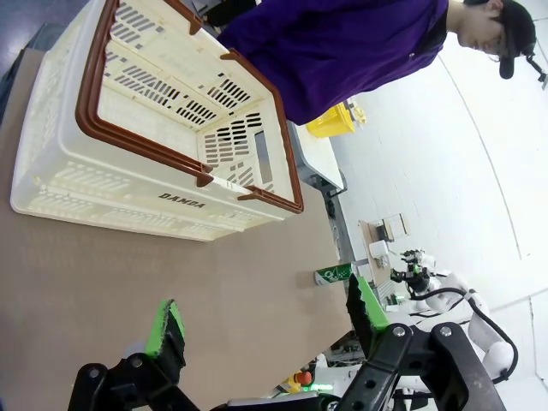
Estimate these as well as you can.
Q1. Give the 3D distance separating the surface at (x=505, y=169) and the surface at (x=235, y=58).
A1. 4.568 m

Q2. Report the depth value at the surface at (x=235, y=58).
A2. 0.455 m

Q3. If you measured straight from the surface at (x=425, y=354) to the surface at (x=455, y=97) with a ruler, what would you get?
A3. 5.065 m

Q4. Distance of the surface at (x=532, y=316) from the lens?
A4. 3.135 m

